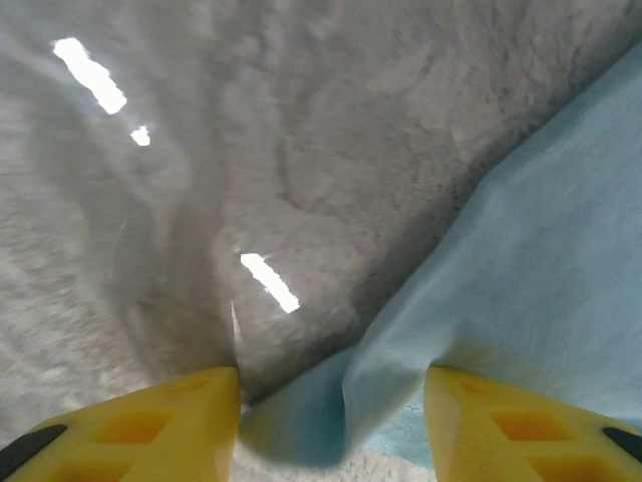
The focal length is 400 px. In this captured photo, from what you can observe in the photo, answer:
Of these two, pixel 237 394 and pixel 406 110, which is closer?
pixel 406 110

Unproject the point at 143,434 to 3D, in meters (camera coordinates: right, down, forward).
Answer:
(-0.034, 0.036, 0.072)

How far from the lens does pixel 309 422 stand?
0.090m

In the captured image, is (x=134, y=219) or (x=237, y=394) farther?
(x=237, y=394)

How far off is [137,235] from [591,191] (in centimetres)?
8.1

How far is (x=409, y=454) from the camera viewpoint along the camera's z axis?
4.32 inches

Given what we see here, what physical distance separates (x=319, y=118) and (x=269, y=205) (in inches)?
0.68

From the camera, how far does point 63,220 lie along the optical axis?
67 mm

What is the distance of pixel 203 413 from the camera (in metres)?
0.070

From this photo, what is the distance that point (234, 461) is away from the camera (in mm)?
114

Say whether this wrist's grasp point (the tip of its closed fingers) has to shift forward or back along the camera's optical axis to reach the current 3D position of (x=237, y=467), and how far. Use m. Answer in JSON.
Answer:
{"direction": "forward", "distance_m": 0.024}

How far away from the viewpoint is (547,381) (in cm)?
9.4

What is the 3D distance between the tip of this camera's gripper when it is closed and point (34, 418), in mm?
74

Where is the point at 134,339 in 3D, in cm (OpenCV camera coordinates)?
(-4.1, 2.1, 8.4)

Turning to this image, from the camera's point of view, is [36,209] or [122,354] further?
[122,354]

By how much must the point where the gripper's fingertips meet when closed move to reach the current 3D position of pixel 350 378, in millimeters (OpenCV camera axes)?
(4, -6, -8)

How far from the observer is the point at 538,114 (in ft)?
0.206

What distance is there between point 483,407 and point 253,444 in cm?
5.6

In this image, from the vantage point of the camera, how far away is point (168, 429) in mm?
64

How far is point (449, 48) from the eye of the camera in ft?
0.185

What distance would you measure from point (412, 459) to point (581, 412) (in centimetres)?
5.8

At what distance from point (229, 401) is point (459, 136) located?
2.79 inches

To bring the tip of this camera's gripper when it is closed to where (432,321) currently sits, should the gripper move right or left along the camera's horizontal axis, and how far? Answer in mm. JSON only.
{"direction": "right", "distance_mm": 21}

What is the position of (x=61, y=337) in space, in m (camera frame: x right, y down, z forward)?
(-0.056, 0.020, 0.082)

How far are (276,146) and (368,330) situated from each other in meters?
0.044
